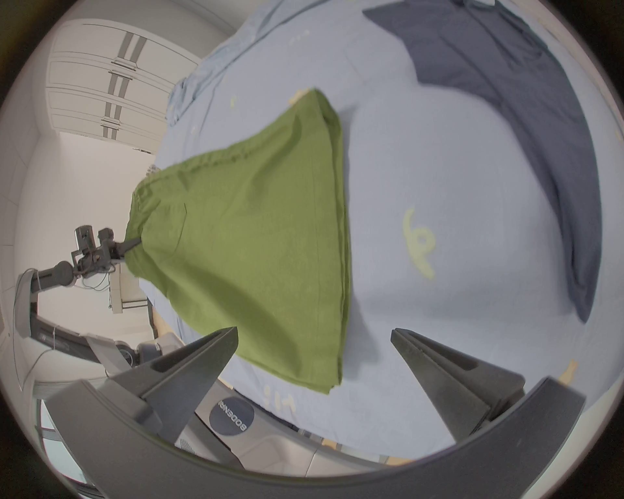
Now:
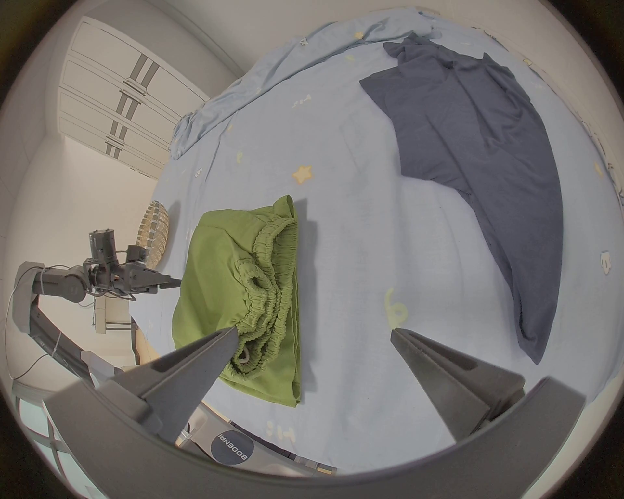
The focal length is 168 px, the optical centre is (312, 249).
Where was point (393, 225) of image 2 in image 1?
[412, 133]
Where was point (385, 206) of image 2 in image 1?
[400, 113]
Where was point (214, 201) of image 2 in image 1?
[208, 149]
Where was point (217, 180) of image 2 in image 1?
[211, 129]
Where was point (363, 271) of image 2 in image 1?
[376, 188]
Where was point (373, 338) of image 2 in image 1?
[392, 278]
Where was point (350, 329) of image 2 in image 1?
[360, 266]
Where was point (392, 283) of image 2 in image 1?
[416, 201]
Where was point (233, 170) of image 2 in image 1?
[226, 114]
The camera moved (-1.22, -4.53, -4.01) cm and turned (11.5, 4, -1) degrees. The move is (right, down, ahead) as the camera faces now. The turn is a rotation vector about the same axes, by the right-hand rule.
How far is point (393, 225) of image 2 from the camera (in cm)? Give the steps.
In image 1: (412, 133)
Lens distortion: too large to triangulate
Depth by eye: about 17.3 cm
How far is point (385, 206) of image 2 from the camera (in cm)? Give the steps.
In image 1: (400, 113)
Lens distortion: too large to triangulate
Depth by eye: about 18.2 cm
